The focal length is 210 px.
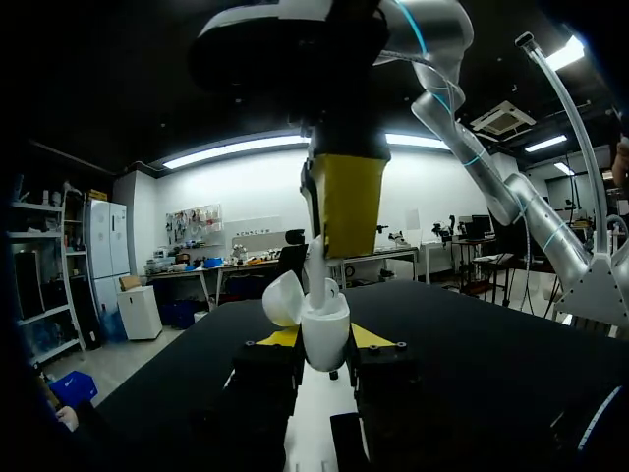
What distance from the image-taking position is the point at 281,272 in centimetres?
203.1

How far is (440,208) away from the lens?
3.333 m

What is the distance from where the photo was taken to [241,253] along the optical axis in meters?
2.894

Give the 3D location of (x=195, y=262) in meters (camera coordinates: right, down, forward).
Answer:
(-2.132, 0.229, 2.808)

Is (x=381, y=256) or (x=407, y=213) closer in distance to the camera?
(x=381, y=256)

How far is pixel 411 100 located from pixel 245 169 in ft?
10.229

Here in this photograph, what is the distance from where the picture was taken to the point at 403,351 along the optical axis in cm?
7.3

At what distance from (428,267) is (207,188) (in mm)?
3724

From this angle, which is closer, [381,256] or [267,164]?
[381,256]

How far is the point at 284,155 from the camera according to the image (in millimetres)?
3119

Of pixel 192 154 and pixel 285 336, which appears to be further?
pixel 192 154

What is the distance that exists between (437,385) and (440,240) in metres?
3.150

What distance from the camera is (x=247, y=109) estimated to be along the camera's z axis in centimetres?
255.5

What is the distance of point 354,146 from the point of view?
2.53 inches

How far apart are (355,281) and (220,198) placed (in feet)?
8.165

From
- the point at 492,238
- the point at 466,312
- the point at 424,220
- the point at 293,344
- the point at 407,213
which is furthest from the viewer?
the point at 424,220

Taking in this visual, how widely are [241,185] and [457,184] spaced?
3.992 m

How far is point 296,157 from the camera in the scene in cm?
314.0

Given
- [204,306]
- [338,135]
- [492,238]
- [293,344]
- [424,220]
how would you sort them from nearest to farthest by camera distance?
1. [338,135]
2. [293,344]
3. [492,238]
4. [204,306]
5. [424,220]

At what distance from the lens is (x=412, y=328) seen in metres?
0.336

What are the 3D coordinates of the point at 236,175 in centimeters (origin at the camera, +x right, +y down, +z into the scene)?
(-151.3, -117.8, 300.8)

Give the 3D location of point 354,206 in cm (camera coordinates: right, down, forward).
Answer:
(0.9, -1.4, 7.2)

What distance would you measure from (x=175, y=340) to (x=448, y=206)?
409.1cm
